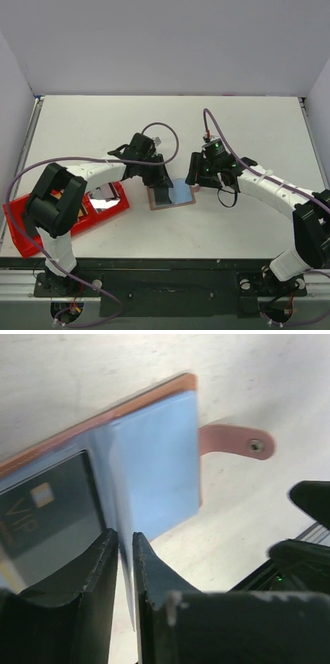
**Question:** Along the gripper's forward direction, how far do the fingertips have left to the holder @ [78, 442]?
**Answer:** Around 3.4 cm to go.

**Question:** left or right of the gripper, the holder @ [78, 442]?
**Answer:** Left, judging by the image.

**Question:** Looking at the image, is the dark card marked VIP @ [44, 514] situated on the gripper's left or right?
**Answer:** Left!

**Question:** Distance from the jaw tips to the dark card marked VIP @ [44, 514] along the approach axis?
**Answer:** Approx. 0.6 cm.

